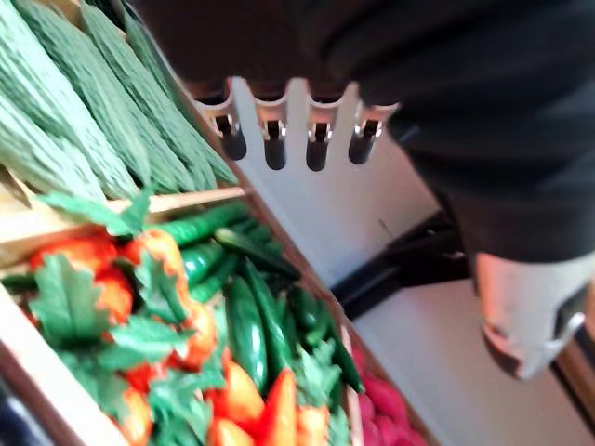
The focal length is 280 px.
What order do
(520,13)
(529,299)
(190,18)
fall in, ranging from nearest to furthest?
1. (520,13)
2. (190,18)
3. (529,299)

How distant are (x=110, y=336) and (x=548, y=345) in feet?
0.695

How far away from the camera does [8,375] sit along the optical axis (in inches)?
4.48

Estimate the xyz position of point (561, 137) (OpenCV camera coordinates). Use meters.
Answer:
(0.051, -0.019, 0.055)

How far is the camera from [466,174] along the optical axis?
2.83 inches

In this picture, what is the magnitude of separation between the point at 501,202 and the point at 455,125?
2.6 centimetres

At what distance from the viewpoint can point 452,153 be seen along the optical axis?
0.221ft

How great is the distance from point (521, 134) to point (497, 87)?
1.2 cm

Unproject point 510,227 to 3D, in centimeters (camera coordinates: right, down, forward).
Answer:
(5.7, -0.1, 7.9)

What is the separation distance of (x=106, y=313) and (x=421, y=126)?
178 mm

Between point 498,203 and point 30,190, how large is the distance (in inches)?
10.85

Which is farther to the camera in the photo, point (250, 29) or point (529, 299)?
point (529, 299)

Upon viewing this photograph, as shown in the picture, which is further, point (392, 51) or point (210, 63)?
point (210, 63)

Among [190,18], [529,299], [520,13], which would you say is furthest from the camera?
[529,299]

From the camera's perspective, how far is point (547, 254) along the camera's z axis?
0.272 ft

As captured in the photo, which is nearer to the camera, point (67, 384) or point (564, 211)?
point (564, 211)

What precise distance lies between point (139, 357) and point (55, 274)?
6.2 centimetres

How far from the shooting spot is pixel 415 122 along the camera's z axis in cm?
6.6

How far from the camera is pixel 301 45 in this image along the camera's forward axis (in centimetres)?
6.4

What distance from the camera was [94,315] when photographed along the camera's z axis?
15.2cm

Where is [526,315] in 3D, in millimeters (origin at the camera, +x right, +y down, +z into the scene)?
(84, 32, 107)

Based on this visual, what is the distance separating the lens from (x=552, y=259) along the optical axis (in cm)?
8.4

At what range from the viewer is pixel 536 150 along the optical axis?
0.191ft
